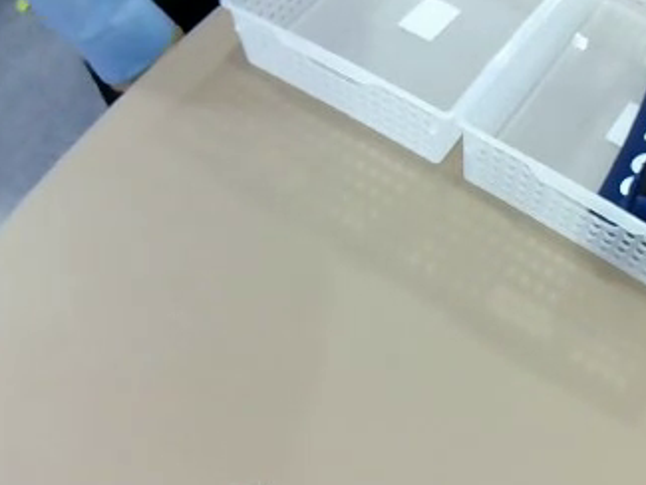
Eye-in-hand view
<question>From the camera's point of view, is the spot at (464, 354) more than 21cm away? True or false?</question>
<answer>true</answer>
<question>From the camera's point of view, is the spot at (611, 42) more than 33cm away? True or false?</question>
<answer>true</answer>
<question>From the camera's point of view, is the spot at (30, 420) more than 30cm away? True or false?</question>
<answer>true</answer>
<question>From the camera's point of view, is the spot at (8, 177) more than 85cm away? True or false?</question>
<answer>true</answer>
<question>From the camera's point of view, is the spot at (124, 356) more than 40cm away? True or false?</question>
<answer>true</answer>
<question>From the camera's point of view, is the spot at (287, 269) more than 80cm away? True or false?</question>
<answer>false</answer>
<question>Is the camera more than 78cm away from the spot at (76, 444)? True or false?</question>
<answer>false</answer>
